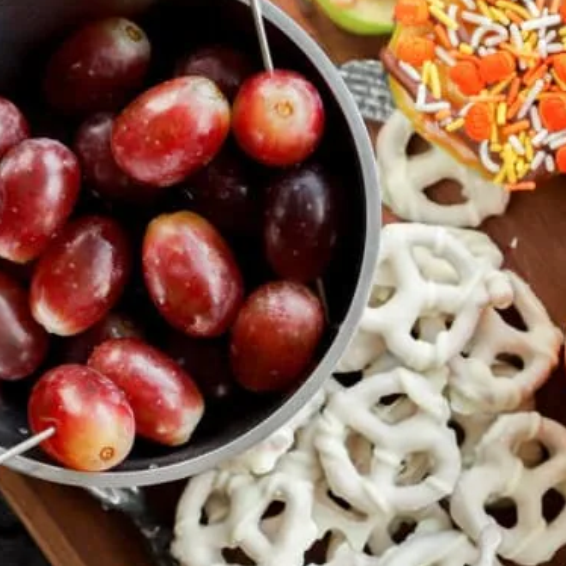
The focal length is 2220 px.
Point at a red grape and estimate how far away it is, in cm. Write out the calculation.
Position in the image: (35, 197)
Edge pixels: (14, 261), (53, 141)
Size in pixels = √((53 − 14)² + (261 − 141)²) = 126 px
Physical size ≈ 2.5 cm
Distance = focal length × physical size / size in pixels = 2220 × 2.5 / 126 = 44.0 cm
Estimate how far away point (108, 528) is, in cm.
52.6
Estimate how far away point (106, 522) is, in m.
0.526
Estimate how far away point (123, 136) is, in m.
0.443
